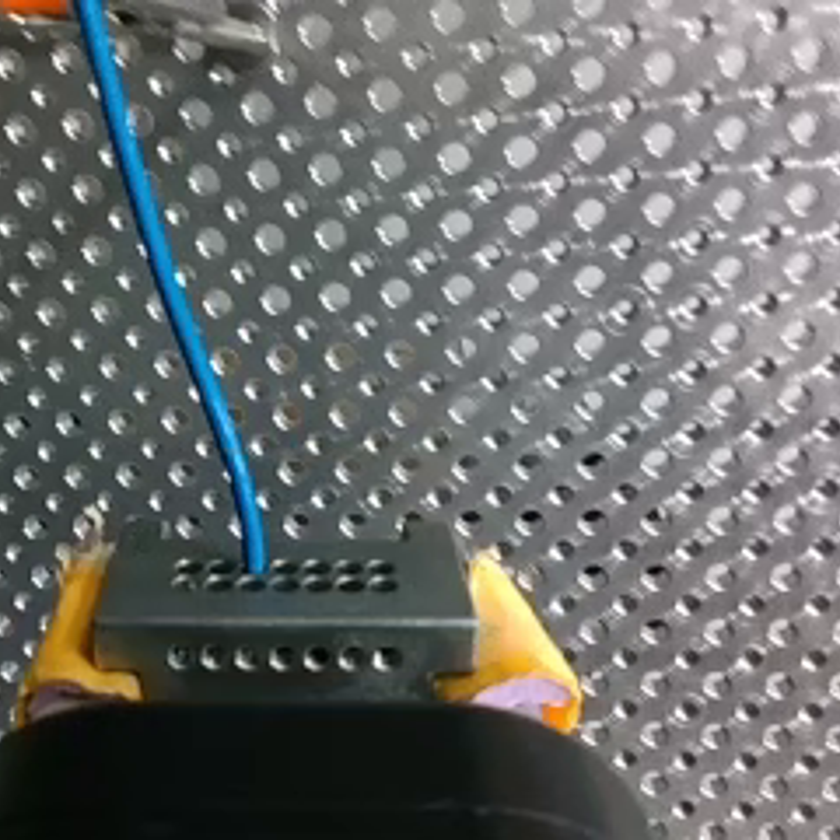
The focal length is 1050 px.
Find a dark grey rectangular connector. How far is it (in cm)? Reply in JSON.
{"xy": [337, 628], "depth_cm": 11.2}
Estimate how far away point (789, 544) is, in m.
0.343
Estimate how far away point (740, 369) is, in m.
0.329
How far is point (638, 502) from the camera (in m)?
0.348
